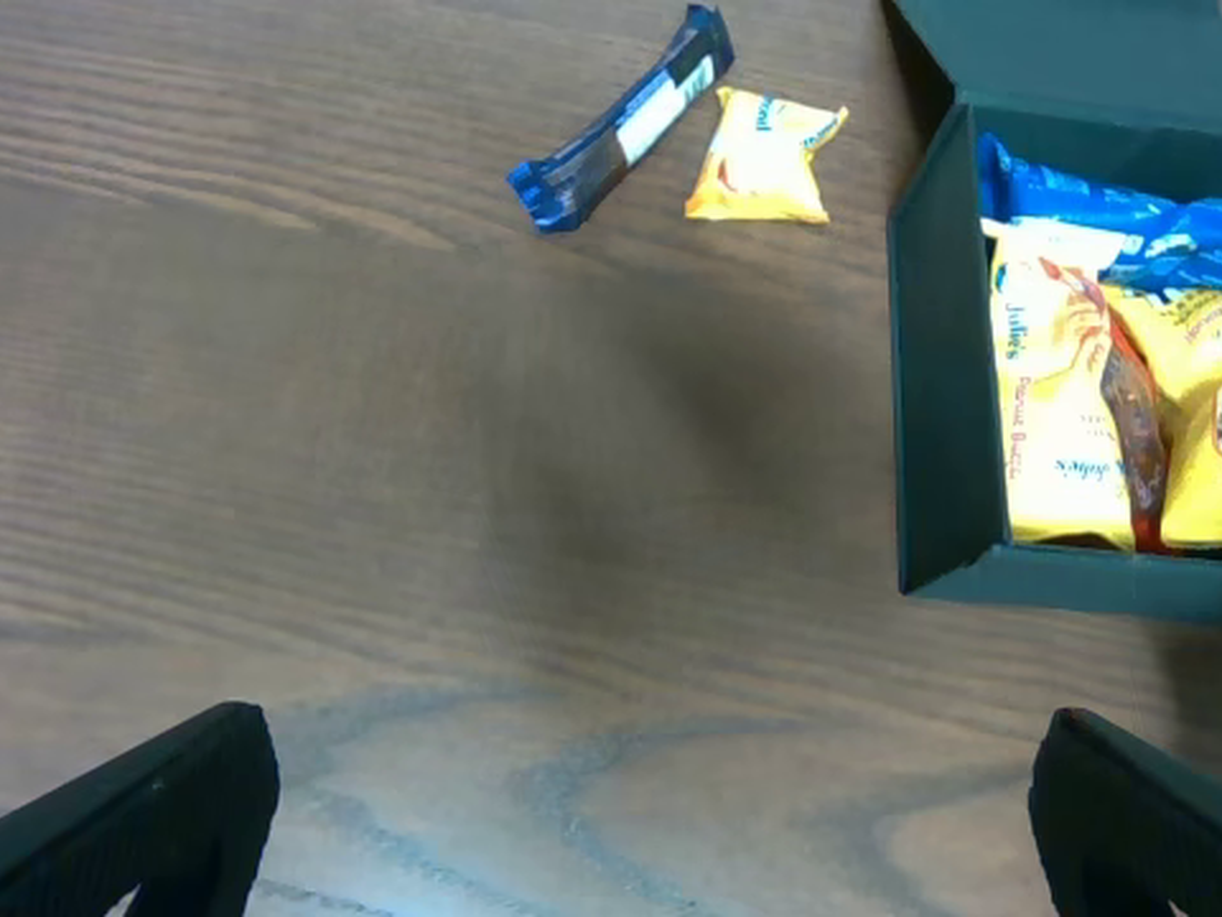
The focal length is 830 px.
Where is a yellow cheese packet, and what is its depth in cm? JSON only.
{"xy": [757, 187], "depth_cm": 36.5}
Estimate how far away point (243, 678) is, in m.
0.299
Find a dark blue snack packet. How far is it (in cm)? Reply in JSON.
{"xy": [558, 182], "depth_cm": 35.4}
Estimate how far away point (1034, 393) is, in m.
0.288
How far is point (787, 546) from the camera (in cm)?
33.3
